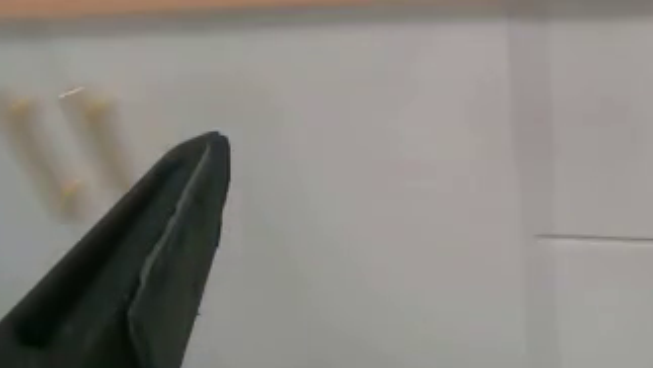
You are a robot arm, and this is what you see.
Input: between the spot at (259, 55) and the spot at (377, 366) which is further from camera
Output: The spot at (377, 366)
Input: between the spot at (581, 225) and the spot at (69, 108) which is further from camera
Output: The spot at (69, 108)
Input: between the spot at (94, 166) and the spot at (387, 132) which is further from camera
Output: The spot at (94, 166)
Input: What distance is the spot at (130, 89) from the camera at?
Output: 57.8 centimetres
